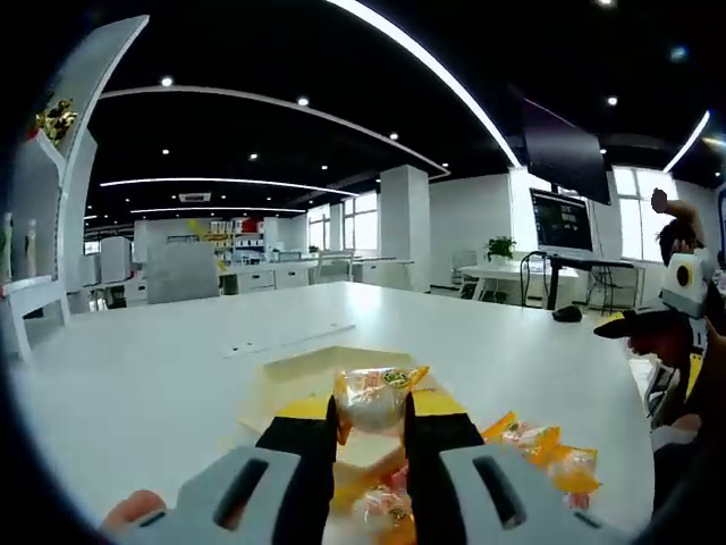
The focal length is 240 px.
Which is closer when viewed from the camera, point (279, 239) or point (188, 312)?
point (188, 312)

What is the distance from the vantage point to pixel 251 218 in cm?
539.4

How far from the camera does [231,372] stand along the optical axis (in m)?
0.291

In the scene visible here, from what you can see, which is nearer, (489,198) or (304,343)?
(304,343)

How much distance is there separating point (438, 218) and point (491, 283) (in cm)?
315.9

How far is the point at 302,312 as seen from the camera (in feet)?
2.083

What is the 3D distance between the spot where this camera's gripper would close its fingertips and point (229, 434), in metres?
0.177

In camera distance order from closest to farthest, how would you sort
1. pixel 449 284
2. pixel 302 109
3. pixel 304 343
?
1. pixel 304 343
2. pixel 302 109
3. pixel 449 284

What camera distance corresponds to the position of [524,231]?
371.9cm

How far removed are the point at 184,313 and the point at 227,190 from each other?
5827mm

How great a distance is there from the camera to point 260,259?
5.277 m

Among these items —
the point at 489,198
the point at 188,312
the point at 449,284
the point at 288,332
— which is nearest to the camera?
the point at 288,332

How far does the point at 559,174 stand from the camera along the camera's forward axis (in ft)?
1.931

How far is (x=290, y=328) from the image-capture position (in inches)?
19.74

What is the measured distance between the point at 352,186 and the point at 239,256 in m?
3.210

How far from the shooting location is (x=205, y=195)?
4724 mm

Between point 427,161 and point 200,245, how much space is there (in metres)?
4.016

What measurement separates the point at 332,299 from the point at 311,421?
74.4 centimetres

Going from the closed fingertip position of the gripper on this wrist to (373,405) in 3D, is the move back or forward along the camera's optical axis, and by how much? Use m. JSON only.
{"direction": "back", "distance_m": 0.033}

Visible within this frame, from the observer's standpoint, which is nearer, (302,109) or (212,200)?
(302,109)

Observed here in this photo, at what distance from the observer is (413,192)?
4.099 meters

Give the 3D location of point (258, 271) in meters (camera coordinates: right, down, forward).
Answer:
(-1.094, -0.056, 2.150)

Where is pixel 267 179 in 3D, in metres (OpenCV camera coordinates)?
(-2.266, -2.131, 4.592)

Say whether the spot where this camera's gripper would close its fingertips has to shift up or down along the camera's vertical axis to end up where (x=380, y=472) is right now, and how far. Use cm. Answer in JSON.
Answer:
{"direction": "down", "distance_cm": 8.8}

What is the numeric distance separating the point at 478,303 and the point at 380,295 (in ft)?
1.154

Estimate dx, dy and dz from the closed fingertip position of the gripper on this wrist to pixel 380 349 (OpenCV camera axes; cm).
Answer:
(1.9, 7.3, 28.1)

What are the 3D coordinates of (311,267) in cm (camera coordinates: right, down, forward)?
(-68.3, -11.8, 269.6)
